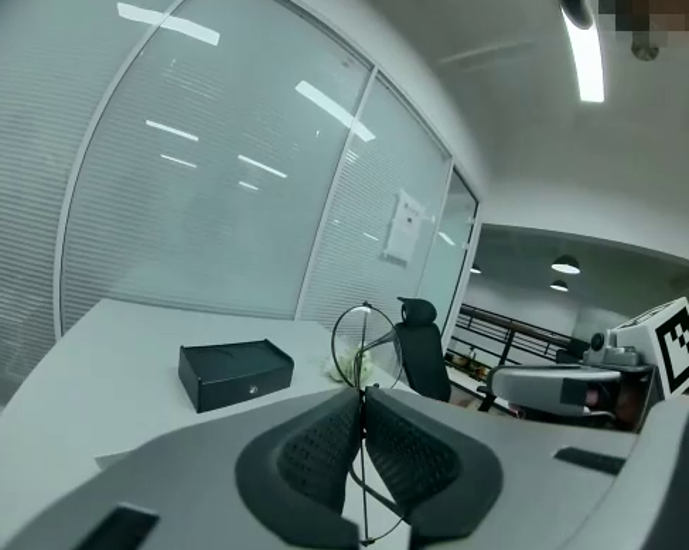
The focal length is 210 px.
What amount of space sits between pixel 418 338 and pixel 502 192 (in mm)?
2536

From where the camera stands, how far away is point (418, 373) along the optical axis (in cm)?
102.8

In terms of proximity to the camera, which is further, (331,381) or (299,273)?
(299,273)

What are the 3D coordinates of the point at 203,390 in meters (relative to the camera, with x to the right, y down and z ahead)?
(-0.285, 0.225, 0.355)

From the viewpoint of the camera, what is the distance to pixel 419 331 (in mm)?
1160

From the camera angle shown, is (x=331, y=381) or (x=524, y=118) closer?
(x=331, y=381)

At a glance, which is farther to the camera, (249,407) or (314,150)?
(314,150)

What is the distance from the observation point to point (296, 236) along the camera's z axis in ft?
3.63

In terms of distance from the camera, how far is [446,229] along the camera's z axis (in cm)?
208.1

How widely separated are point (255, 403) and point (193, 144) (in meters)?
1.00

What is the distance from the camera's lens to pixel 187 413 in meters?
0.33

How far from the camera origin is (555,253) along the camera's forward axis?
326.7cm

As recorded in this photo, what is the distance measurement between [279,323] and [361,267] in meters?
0.65

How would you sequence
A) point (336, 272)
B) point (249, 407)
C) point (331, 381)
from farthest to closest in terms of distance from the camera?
1. point (336, 272)
2. point (331, 381)
3. point (249, 407)

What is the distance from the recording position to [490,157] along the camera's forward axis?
8.004ft

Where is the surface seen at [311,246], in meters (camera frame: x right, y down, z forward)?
(-0.180, -0.156, 1.173)

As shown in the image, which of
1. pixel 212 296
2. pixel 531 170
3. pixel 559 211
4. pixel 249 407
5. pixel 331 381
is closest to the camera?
pixel 249 407

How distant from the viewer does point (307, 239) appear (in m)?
1.15

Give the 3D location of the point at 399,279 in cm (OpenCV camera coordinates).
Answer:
(44.6, 3.3, 168.9)

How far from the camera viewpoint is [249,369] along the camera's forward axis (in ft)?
1.48

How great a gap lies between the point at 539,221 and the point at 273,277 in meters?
2.87

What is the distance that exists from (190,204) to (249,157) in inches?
13.15

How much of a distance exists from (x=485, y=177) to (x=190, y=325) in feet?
11.03
